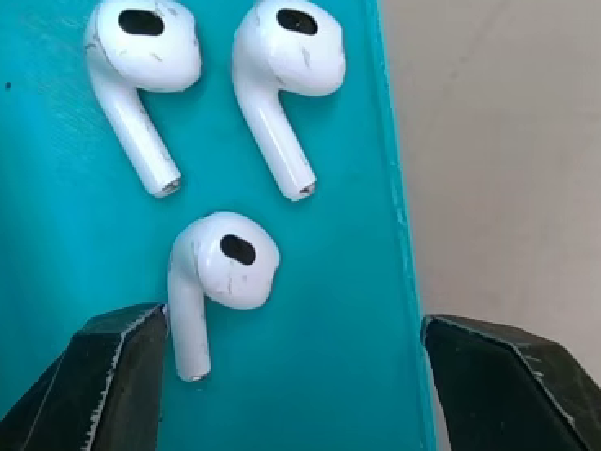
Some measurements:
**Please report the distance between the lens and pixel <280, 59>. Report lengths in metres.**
Approximately 0.113 m

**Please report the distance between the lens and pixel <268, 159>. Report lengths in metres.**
Approximately 0.121 m

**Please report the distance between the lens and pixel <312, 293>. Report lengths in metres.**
Approximately 0.126 m

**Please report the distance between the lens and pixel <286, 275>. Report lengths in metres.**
Approximately 0.126 m

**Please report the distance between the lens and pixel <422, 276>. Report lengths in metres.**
Approximately 0.120 m

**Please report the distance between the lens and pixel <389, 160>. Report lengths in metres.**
Approximately 0.125 m

